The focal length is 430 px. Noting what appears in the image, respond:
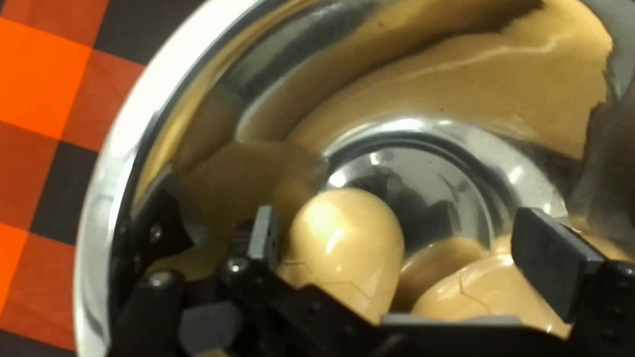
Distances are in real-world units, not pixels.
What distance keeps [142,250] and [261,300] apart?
4.5cm

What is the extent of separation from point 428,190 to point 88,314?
5.19 inches

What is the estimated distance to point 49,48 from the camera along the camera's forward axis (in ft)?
0.588

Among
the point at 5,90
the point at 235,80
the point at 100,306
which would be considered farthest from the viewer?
the point at 5,90

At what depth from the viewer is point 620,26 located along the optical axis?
130mm

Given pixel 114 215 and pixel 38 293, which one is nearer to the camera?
pixel 114 215

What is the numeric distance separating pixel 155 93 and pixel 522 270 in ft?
0.443

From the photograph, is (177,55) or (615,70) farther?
(615,70)

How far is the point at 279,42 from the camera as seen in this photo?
0.132 meters

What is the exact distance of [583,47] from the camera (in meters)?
0.142

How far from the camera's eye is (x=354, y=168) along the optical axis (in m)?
0.181

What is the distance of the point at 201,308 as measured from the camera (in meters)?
0.108

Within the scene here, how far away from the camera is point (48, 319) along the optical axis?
181 millimetres

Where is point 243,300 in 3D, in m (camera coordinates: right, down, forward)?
(-0.018, 0.029, 0.103)

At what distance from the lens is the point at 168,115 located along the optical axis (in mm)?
115

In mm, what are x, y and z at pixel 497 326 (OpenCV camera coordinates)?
(41, 33, 98)

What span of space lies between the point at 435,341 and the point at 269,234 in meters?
0.061

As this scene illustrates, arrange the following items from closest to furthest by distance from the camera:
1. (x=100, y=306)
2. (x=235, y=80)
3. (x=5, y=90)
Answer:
1. (x=100, y=306)
2. (x=235, y=80)
3. (x=5, y=90)

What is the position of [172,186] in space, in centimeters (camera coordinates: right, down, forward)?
(-4.5, 0.3, 13.3)

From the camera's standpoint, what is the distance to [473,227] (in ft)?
0.600

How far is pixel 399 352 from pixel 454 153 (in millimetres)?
118

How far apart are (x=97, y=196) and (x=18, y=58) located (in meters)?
0.111

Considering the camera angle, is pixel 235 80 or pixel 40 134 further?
pixel 40 134
